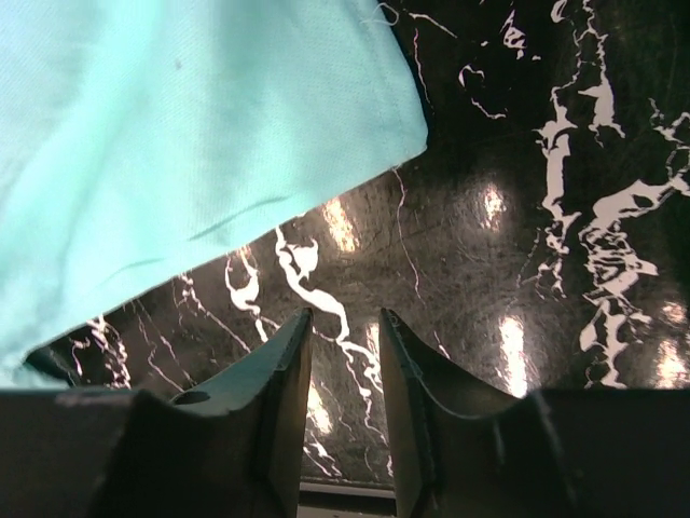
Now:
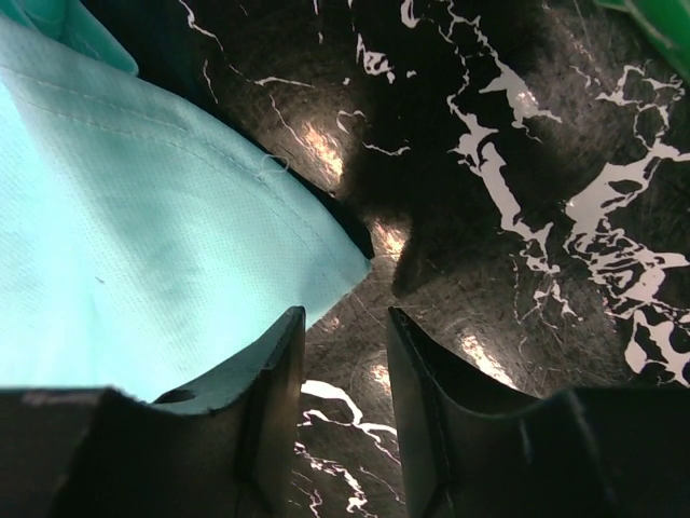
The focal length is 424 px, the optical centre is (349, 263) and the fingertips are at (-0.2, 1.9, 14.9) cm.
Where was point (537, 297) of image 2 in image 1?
[541, 268]
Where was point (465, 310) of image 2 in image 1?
[482, 263]
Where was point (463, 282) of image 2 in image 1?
[491, 239]
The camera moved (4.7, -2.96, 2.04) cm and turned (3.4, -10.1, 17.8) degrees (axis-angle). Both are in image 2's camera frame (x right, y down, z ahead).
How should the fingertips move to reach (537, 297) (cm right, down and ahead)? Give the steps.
Same point in image 1: (541, 268)
Lens distortion: small
Corrected for the turn = (541, 268) rotated by (-3.4, 10.1, -17.8) degrees = (634, 217)
Shift in x = 634 - 537 = 97 px
Pixels from centre = 634 - 349 = 285 px
Depth = (focal length * move right - pixels from centre * move ahead) / shift = (424 * 4.7 - 285 * 2.04) / 97 = (1992.8 - 581.4) / 97 = 1411.4 / 97 = 14.6 cm
Right of the camera = (x - centre x) * depth / focal length = (537 - 349) * 14.6 / 424 = 6.5 cm
Down from the camera = (y - centre y) * depth / focal length = (297 - 263) * 14.6 / 424 = 1.2 cm
Offset = (right, down, depth) - fingertips = (6.5, 1.2, 14.6) - (-0.2, 1.9, 14.9) = (6.7, -0.7, -0.3) cm
Between the fingers? no
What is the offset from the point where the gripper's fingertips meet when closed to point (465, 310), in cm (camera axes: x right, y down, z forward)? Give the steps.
Same point in image 1: (482, 263)
Lens distortion: small
Corrected for the turn = (482, 263) rotated by (-3.4, 10.1, -17.8) degrees = (565, 233)
Shift in x = 565 - 465 = 100 px
Pixels from centre = 565 - 349 = 216 px
Depth = (focal length * move right - pixels from centre * move ahead) / shift = (424 * 4.7 - 216 * 2.04) / 100 = (1992.8 - 440.64) / 100 = 1552.16 / 100 = 15.5 cm
Right of the camera = (x - centre x) * depth / focal length = (465 - 349) * 15.5 / 424 = 4.2 cm
Down from the camera = (y - centre y) * depth / focal length = (310 - 263) * 15.5 / 424 = 1.7 cm
Offset = (right, down, depth) - fingertips = (4.2, 1.7, 15.5) - (-0.2, 1.9, 14.9) = (4.4, -0.2, 0.6) cm
Between the fingers? maybe
